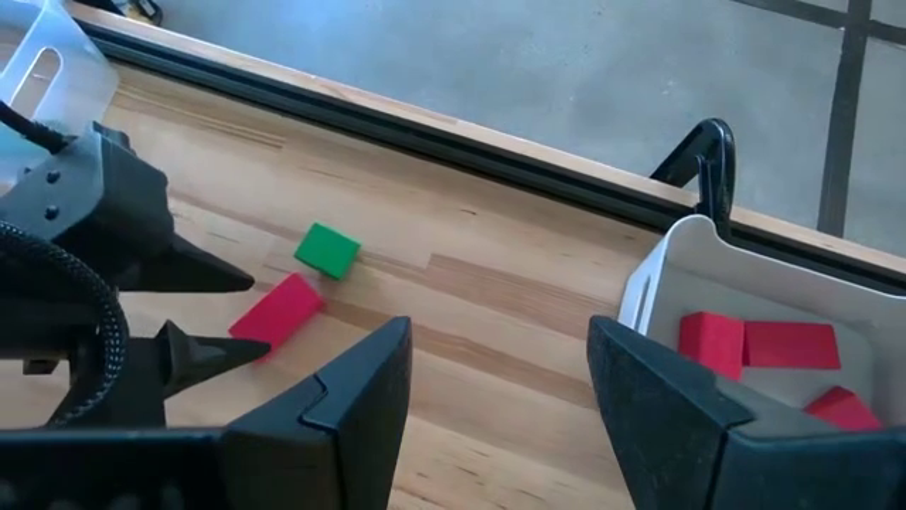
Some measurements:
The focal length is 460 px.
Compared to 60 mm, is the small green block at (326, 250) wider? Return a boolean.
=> false
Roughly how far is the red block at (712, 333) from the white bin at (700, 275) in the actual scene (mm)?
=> 52
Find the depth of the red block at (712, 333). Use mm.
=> 305
